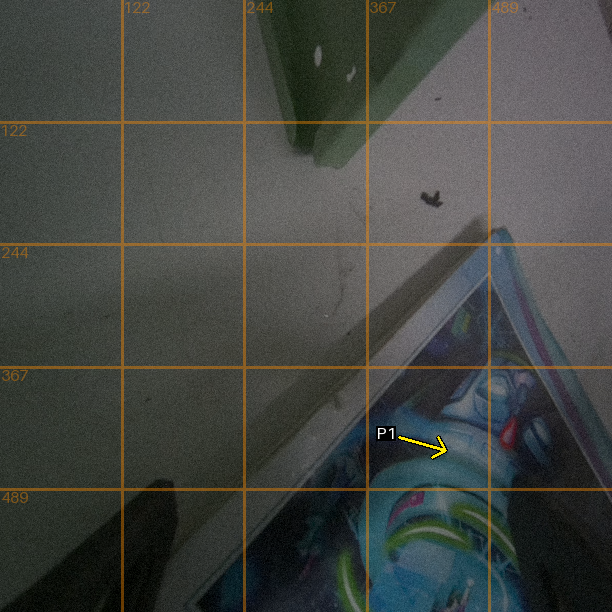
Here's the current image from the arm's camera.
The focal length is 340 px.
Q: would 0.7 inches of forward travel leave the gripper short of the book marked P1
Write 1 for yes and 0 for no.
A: 1
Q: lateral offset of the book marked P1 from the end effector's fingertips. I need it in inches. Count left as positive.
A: -1.7
